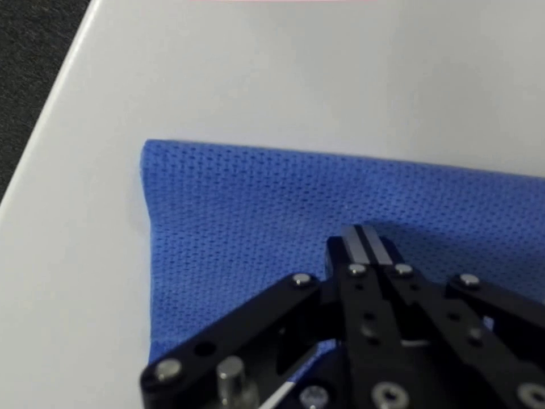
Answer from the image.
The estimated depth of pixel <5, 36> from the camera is 110.6 cm.
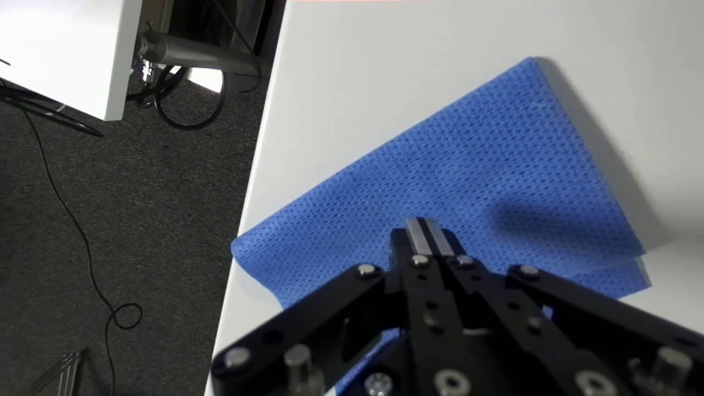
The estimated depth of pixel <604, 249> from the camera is 20.0 cm.
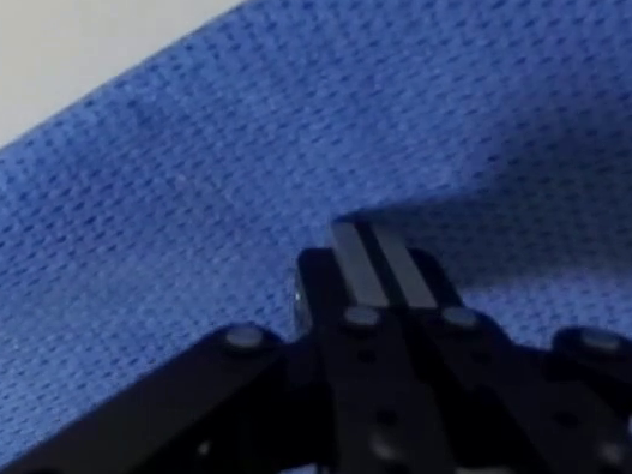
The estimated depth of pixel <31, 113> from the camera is 16.4 cm.
